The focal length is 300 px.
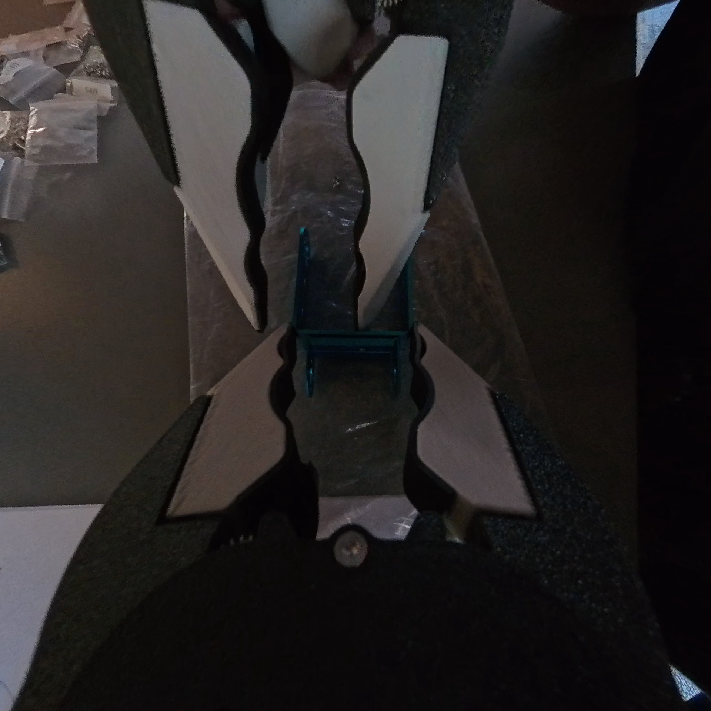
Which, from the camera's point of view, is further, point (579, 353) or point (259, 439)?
point (579, 353)

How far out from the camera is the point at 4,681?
0.12 m

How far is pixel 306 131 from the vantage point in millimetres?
203

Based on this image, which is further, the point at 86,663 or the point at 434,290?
the point at 434,290

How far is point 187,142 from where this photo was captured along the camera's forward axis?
8.8 centimetres

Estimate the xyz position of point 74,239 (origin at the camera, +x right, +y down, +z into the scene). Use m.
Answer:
(-0.169, -0.070, 0.180)

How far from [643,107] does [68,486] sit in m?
0.40

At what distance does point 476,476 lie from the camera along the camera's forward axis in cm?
6.8

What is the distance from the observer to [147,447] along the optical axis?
0.482 feet

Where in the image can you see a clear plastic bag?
[315, 173]

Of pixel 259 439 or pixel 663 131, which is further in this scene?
pixel 663 131

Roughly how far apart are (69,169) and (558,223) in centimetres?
31.2

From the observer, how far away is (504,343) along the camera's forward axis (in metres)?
0.16

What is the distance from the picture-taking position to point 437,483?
6.7 cm

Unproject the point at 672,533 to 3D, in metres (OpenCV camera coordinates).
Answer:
(0.139, 0.078, 0.131)

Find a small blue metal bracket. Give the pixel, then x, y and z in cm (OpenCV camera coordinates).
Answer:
(352, 338), at (-0.1, -0.8, 13.7)

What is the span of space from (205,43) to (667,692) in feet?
0.50

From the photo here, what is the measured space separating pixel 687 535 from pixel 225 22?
247 millimetres

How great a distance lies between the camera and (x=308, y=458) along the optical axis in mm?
145
